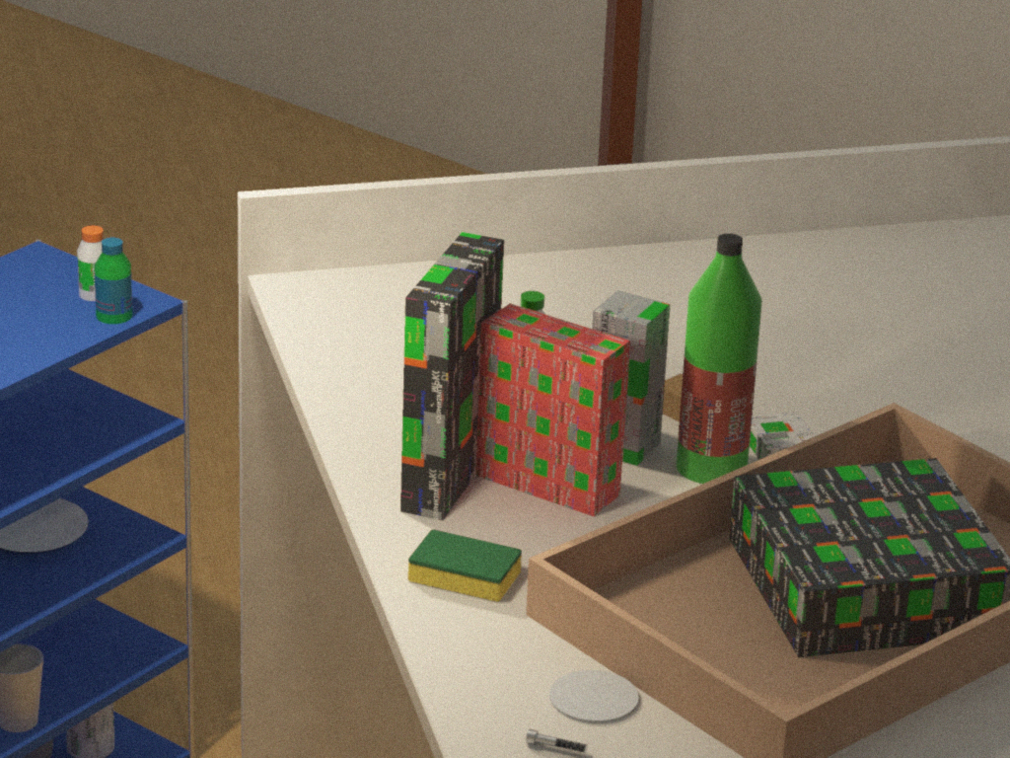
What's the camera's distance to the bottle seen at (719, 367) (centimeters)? 349
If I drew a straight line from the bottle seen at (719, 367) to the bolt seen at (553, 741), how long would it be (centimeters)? 62
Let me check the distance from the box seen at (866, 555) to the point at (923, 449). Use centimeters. 35
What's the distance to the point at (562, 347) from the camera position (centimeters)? 341
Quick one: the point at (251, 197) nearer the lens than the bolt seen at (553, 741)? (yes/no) No.
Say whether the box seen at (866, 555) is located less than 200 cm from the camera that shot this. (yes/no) No.
